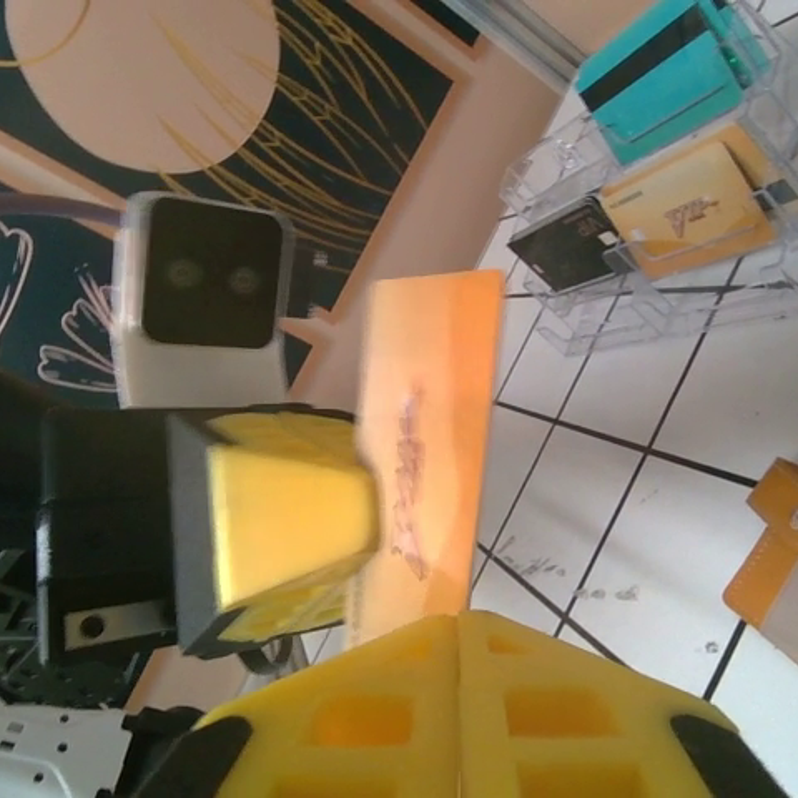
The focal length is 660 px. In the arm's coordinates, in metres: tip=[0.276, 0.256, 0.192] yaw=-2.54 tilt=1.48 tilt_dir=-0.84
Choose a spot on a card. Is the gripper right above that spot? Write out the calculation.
Card: pixel (429, 416)
Spot straight below the gripper: right of the picture
Offset right in the picture ≈ 0.012 m (measured parallel to the ground, though from here the point appears left of the landing spot)
Offset up in the picture ≈ 0.030 m
Picture right, in the arm's axes = (cos(yaw), sin(yaw)) = (cos(-2.54), sin(-2.54)) = (-0.824, -0.566)
Picture up, in the arm's axes = (-sin(yaw), cos(yaw)) = (0.566, -0.824)
Move = offset right × picture right + offset up × picture up = 0.012 × (-0.824, -0.566) + 0.030 × (0.566, -0.824) = (0.007, -0.032) m
Goal = tip + move = (0.276, 0.256) + (0.007, -0.032) = (0.283, 0.224) m
Length of the move = √(0.007² + (-0.032)²) = 0.033 m
Lined up (within 0.02 m)? 0.033 ≥ 0.02, so no
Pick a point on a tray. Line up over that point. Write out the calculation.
Tray: pixel (687, 183)
Spot straight below the gripper: right of the picture
Offset right in the picture ≈ 0.055 m (measured parallel to the ground, though from here the point appears left of the landing spot)
Offset up in the picture ≈ 0.263 m
Picture right, in the arm's axes = (cos(yaw), sin(yaw)) = (cos(-2.54), sin(-2.54)) = (-0.824, -0.566)
Picture up, in the arm's axes = (-sin(yaw), cos(yaw)) = (0.566, -0.824)
Move = offset right × picture right + offset up × picture up = 0.055 × (-0.824, -0.566) + 0.263 × (0.566, -0.824) = (0.104, -0.248) m
Goal = tip + move = (0.276, 0.256) + (0.104, -0.248) = (0.380, 0.008) m
Length of the move = √(0.104² + (-0.248)²) = 0.269 m
Lined up before moving (within 0.02 m)? 0.269 ≥ 0.02, so no
